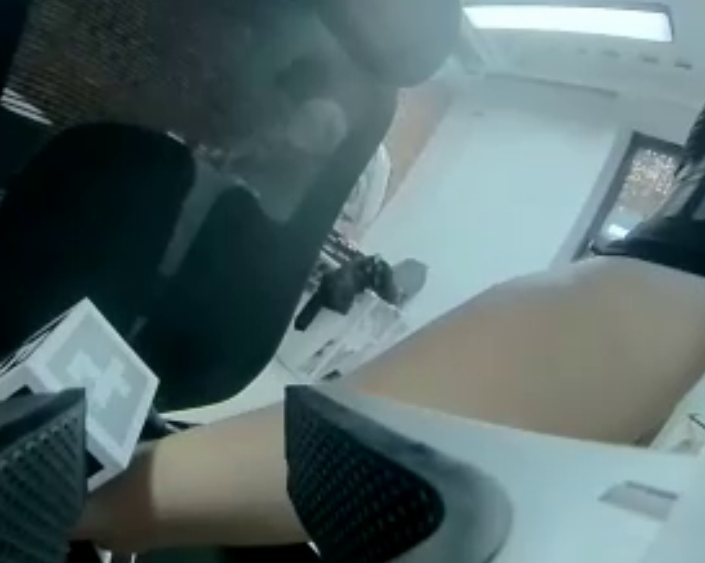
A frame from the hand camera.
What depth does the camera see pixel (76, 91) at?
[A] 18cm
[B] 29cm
A
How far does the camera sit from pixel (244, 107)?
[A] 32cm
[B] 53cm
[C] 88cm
A
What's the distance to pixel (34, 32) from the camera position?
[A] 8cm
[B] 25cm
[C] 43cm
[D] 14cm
D
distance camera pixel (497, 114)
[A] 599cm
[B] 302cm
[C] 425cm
B
